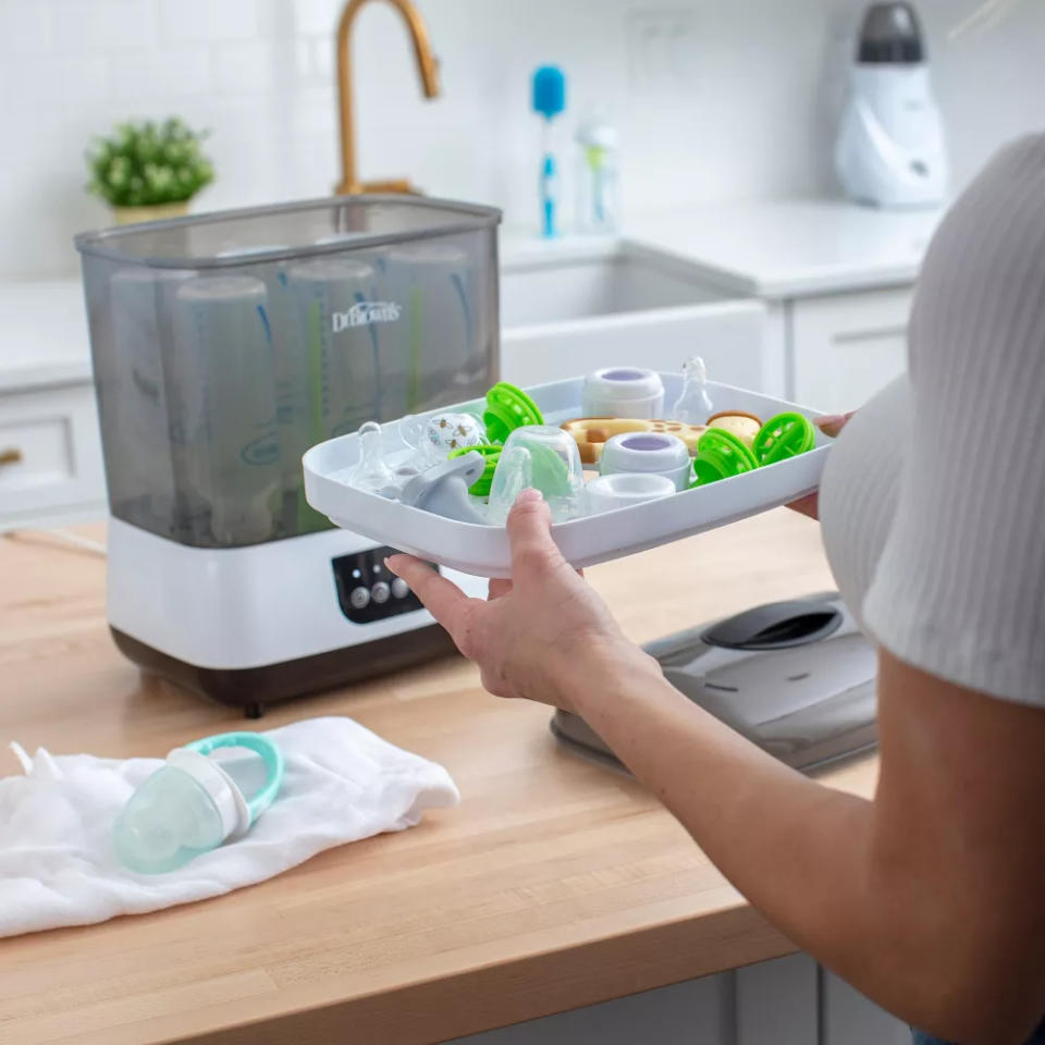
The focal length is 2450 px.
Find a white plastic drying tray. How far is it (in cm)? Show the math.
Position in the image: (568, 535)
Endpoints: (316, 508), (821, 469)
Apparent size = √((821 - 316)² + (508 - 469)²) = 507 px
True size ≈ 29.5 cm
Depth = focal length · true size / apparent size = 2450 · 29.5 / 507 = 142.6 cm
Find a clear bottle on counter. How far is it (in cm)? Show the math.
Position in the image: (597, 176)
Endpoints: (597, 112), (598, 233)
Apparent size = √((598 - 597)² + (233 - 112)²) = 121 px
True size ≈ 15.2 cm
Depth = focal length · true size / apparent size = 2450 · 15.2 / 121 = 307.8 cm
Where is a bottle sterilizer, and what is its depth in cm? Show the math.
Position in the image: (250, 414)
Endpoints: (203, 692), (329, 200)
Apparent size = √((329 - 203)² + (692 - 200)²) = 508 px
True size ≈ 34.1 cm
Depth = focal length · true size / apparent size = 2450 · 34.1 / 508 = 164.5 cm
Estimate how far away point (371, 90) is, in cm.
302.2
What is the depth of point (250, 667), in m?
1.61
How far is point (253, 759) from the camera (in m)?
1.52
